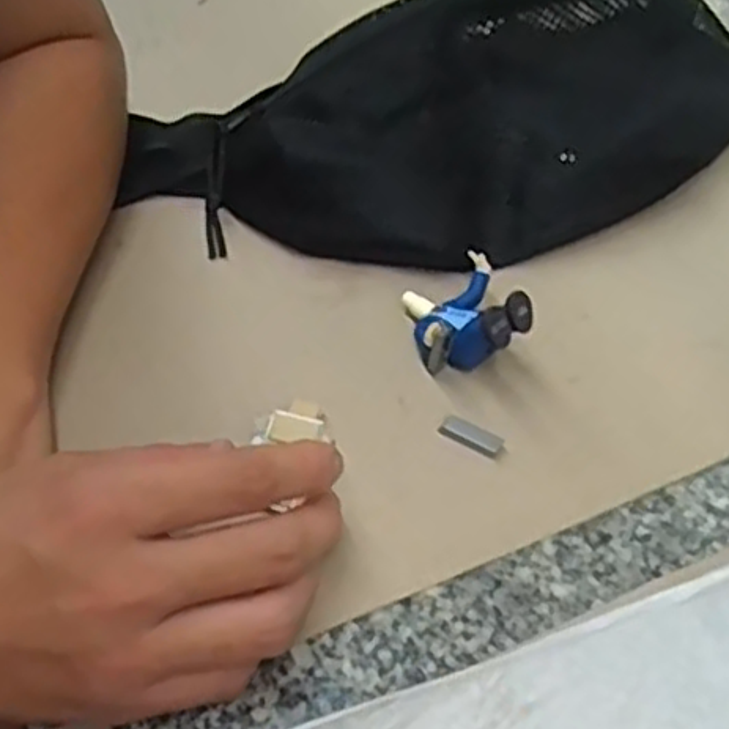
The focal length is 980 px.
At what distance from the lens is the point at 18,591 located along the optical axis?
0.281m

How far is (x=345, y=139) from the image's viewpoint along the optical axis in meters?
0.434

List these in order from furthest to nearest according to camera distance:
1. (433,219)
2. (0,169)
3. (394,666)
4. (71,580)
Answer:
(433,219)
(0,169)
(394,666)
(71,580)

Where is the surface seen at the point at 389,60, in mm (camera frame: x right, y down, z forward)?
(11, -137, 438)

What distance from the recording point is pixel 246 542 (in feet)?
0.964

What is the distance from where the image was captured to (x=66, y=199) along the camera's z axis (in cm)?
41.6

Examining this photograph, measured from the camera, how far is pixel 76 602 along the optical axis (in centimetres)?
27.8

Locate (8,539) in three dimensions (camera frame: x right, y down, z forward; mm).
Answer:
(-103, 51, 281)

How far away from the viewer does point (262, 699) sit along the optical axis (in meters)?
0.310

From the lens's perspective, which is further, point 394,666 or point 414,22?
point 414,22

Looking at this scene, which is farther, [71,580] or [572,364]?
[572,364]

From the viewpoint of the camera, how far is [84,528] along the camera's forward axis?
27.6cm

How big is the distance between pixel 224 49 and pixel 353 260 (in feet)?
0.777

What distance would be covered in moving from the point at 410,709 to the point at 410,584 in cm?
4.3

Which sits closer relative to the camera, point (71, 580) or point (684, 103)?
point (71, 580)

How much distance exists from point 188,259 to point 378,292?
9.1 centimetres

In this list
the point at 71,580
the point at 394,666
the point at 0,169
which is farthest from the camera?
the point at 0,169

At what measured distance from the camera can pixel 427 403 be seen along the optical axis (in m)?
0.389

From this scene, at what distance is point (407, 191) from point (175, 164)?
0.125 m

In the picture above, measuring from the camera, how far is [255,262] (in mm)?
448

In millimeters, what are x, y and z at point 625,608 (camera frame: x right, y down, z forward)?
(85, 79, 324)

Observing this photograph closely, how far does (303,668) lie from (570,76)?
0.301 metres

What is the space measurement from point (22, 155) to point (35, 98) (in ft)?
0.097
